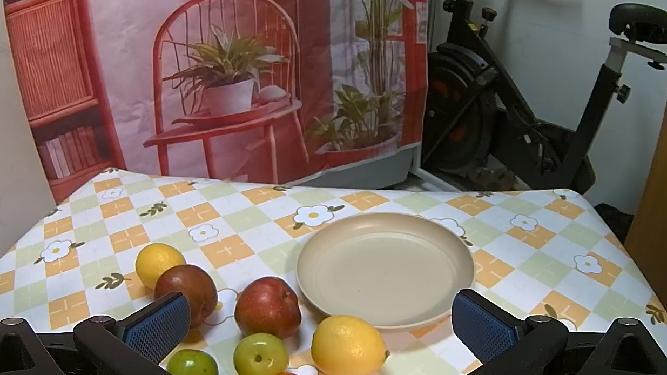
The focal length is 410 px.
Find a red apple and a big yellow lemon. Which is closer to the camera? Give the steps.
Red apple: pixel (265, 307), depth ≈ 34.9 cm
Big yellow lemon: pixel (347, 349), depth ≈ 30.8 cm
Compare the depths: 30.8 < 34.9
Closer: big yellow lemon
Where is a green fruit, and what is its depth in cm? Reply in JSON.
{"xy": [260, 356], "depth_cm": 31.4}
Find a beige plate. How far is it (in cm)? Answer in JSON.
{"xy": [392, 270], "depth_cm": 45.3}
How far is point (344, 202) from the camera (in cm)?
60.2
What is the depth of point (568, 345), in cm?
7.5
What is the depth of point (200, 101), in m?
1.00
